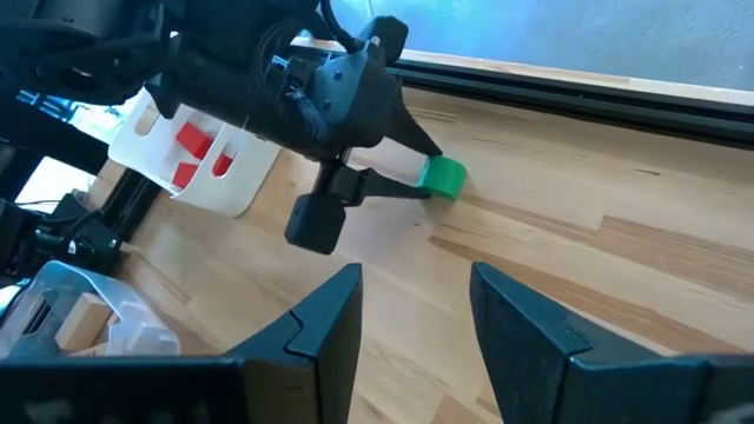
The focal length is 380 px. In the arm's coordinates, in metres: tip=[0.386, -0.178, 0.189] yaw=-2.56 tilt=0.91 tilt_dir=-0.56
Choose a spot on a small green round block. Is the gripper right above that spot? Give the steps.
Small green round block: pixel (443, 176)
Spot straight below the gripper: (533, 345)
Offset right in the image ≈ -0.047 m
Offset up in the image ≈ 0.136 m
Image right, in the arm's axes = (cos(yaw), sin(yaw)) = (cos(-2.56), sin(-2.56)) = (-0.836, -0.549)
Image up, in the arm's axes = (-sin(yaw), cos(yaw)) = (0.549, -0.836)
Move = offset right · image right + offset up · image up = -0.047 · (-0.836, -0.549) + 0.136 · (0.549, -0.836) = (0.114, -0.088) m
New position = tip + move = (0.386, -0.178) + (0.114, -0.088) = (0.500, -0.266) m
Length of the move = √(0.114² + (-0.088)²) = 0.144 m
Lined up (within 0.02 m)? 0.144 ≥ 0.02, so no
